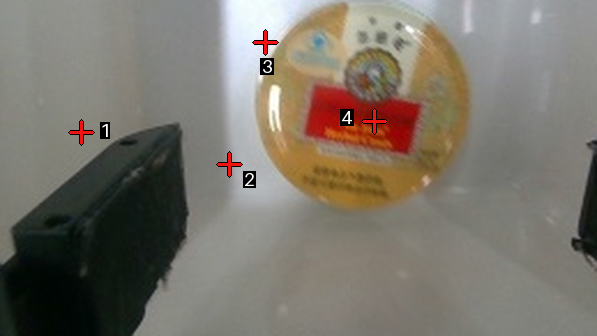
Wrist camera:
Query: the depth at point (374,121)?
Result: 184 mm.
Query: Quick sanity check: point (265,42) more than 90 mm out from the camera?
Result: Yes.
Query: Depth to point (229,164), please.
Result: 197 mm.
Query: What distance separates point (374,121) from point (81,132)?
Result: 109 mm.
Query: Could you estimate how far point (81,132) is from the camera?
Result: 192 mm.
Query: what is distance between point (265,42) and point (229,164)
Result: 49 mm.
